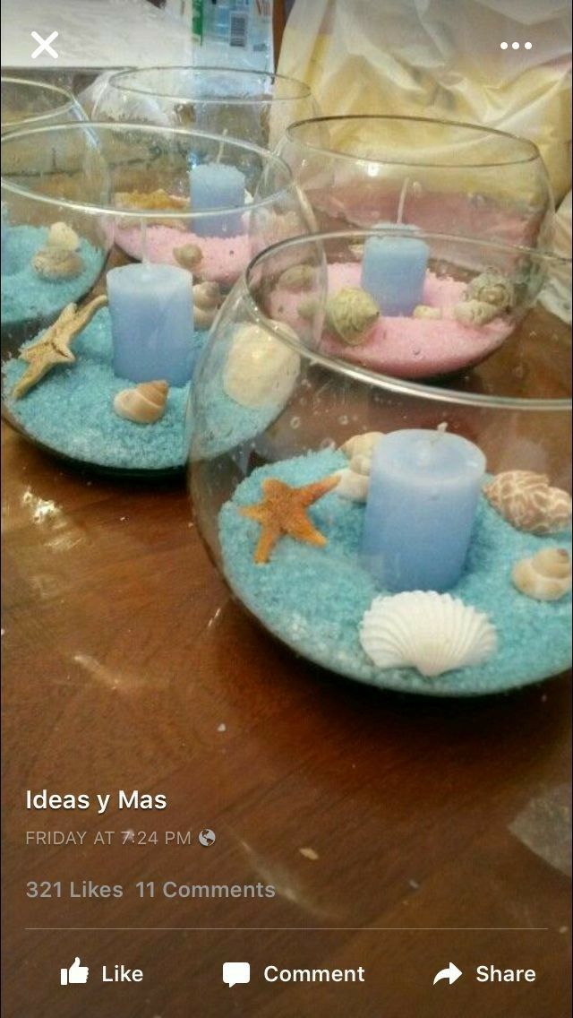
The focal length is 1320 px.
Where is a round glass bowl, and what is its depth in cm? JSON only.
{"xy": [422, 177], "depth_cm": 65.5}
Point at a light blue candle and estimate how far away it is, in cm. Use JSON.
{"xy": [422, 508], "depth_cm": 47.7}
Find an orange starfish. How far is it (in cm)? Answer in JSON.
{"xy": [287, 513], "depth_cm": 48.5}
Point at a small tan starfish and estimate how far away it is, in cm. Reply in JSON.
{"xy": [54, 345], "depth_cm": 58.8}
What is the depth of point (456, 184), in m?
0.663
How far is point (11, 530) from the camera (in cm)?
55.3
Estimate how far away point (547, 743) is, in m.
0.472
